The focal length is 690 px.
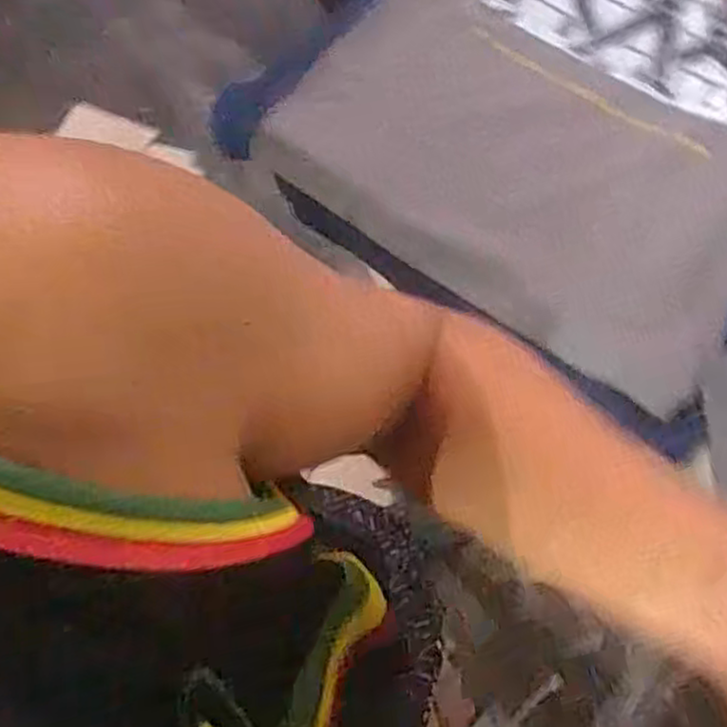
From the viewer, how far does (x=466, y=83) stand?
2.389ft

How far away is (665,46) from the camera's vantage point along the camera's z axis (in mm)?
696

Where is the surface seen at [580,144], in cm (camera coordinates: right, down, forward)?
(22.9, -23.1, 68.3)

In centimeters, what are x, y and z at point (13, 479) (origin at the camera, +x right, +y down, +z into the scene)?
(-7.3, 2.3, 17.3)

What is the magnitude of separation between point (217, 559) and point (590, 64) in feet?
2.31

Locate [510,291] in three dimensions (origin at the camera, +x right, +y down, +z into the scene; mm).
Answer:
(139, -68, 630)

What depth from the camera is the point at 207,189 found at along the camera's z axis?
0.23 metres

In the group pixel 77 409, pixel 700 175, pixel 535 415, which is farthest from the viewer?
pixel 700 175

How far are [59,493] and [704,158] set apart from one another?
672 millimetres

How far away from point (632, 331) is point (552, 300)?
0.256 ft

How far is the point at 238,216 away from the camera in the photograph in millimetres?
242

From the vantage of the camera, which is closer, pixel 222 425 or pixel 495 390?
pixel 222 425

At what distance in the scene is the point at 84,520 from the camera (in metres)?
0.18

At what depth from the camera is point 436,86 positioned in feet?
2.38

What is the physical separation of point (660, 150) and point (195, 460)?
2.045 ft

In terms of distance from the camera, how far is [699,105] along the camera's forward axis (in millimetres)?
663

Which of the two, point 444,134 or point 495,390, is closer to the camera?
point 495,390

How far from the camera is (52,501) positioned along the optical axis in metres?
0.18

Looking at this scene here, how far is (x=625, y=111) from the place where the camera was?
0.69m

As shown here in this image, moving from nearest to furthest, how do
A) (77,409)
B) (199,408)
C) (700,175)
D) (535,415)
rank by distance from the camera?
(77,409) < (199,408) < (535,415) < (700,175)

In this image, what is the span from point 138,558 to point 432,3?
74.9cm

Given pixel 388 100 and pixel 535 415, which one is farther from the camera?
pixel 388 100

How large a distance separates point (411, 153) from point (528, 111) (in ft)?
0.46
